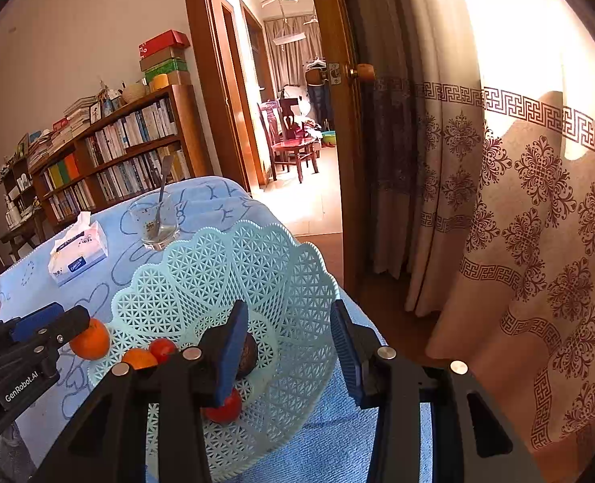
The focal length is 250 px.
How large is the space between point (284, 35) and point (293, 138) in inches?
104.86

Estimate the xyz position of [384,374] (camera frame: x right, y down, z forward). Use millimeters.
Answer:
(29, 44, 70)

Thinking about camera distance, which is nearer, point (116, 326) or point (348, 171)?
point (116, 326)

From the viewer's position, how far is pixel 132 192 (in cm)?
125.5

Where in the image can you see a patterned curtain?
(531,222)

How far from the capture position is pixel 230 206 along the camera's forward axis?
1.293 ft

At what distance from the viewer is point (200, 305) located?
8.88 inches

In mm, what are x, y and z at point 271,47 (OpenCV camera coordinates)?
(-448, -3762, 3678)

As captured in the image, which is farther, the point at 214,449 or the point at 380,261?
the point at 380,261

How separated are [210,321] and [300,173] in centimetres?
253.2

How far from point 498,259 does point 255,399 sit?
0.586 m

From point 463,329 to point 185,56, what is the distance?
5.696 ft

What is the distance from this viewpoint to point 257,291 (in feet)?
0.712

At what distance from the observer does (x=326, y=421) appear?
12.7 centimetres

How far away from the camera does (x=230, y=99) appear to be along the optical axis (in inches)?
46.03

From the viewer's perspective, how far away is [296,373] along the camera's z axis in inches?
5.57

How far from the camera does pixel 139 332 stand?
0.189 m

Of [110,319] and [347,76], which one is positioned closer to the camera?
[110,319]
